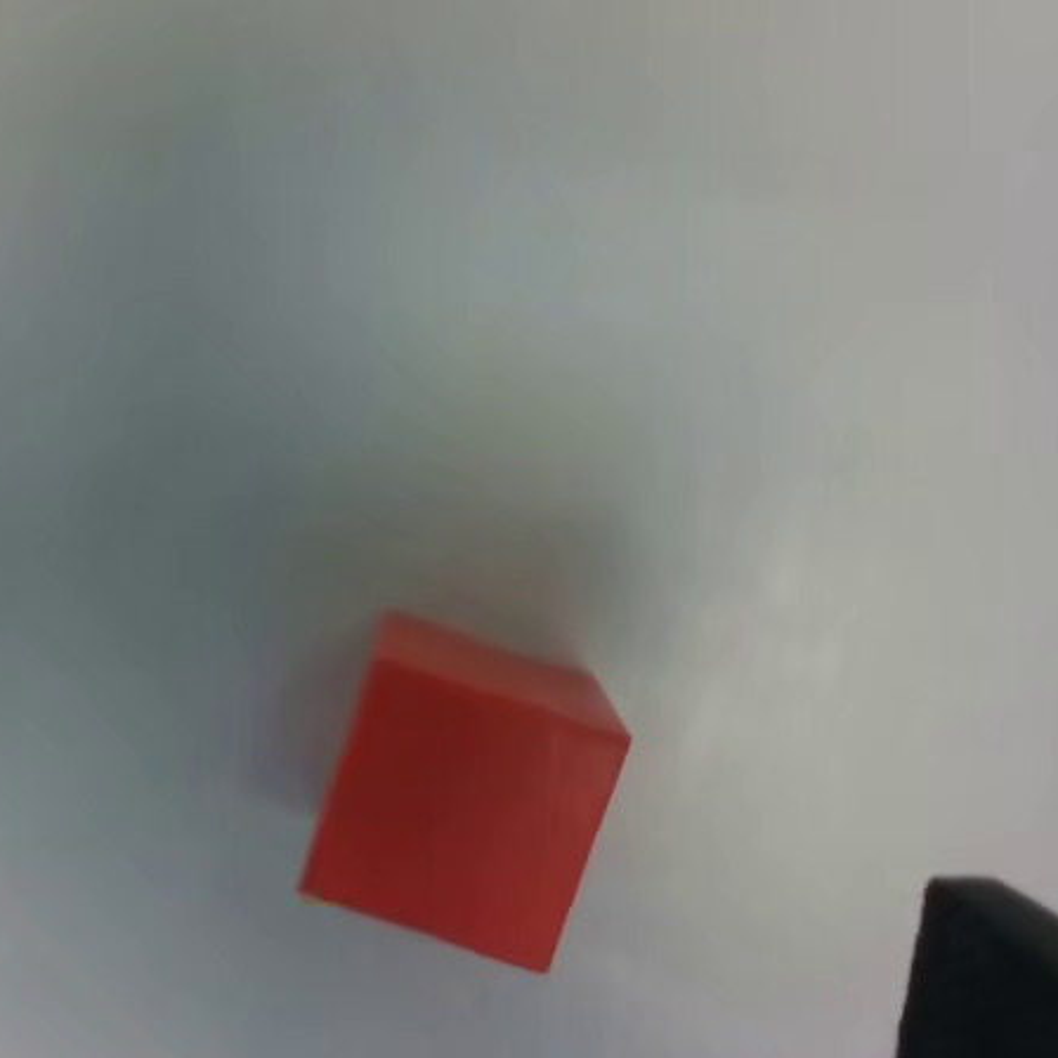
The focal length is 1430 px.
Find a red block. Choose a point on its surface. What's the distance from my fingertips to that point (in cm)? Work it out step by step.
Where the fingertips would meet: pixel (375, 924), depth ≈ 12.4 cm
Red block: pixel (482, 754), depth ≈ 21.8 cm
Ahead = object depth - fingertip depth = 21.8 - 12.4 = 9.4 cm
Right of the fingertips ≈ 1.9 cm
Down from the fingertips ≈ -0.3 cm
Distance = √(ahead² + right² + down²) = √(9.4² + 1.9² + (-0.3)²) = 9.6 cm
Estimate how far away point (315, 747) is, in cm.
26.0
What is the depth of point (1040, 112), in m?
0.236
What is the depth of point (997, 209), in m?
0.239
